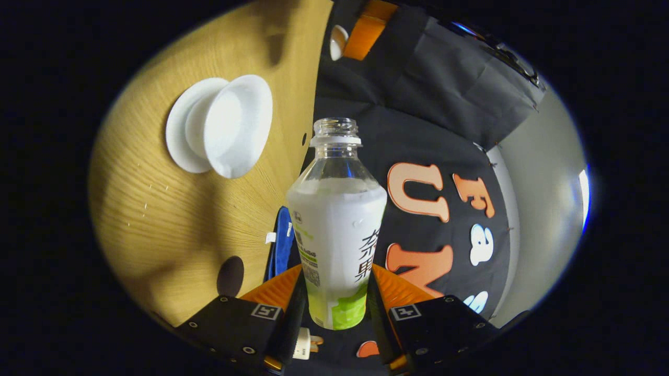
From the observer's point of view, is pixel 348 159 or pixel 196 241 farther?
pixel 196 241

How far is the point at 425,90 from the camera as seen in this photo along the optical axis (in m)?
0.643

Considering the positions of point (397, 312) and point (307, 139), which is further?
point (307, 139)

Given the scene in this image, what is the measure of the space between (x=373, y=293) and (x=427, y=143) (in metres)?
0.872

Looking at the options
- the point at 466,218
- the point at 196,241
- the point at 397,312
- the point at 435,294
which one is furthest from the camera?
the point at 466,218

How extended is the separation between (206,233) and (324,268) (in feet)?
0.480

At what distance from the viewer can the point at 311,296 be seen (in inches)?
4.38

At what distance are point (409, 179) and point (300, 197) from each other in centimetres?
68.3

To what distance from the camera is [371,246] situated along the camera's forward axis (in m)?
0.095

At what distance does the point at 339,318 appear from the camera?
10.5 cm

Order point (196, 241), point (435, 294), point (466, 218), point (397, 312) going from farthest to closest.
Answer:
point (466, 218) → point (435, 294) → point (196, 241) → point (397, 312)

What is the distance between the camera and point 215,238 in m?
0.161

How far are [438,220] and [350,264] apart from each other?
2.235ft

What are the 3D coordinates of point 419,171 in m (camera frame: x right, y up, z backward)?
(0.378, 0.109, -0.691)

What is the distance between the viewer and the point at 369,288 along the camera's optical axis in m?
0.104

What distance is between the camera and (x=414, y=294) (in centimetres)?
8.2

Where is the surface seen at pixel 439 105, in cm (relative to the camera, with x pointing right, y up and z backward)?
(58.2, 55.0, -69.0)

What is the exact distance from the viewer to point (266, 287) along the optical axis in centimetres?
9.5

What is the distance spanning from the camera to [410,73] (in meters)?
0.620

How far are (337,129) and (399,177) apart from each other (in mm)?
646

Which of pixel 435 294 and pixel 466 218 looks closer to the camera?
pixel 435 294

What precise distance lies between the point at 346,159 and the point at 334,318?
144 mm

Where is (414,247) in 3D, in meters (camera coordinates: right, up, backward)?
(0.298, -0.238, -0.560)
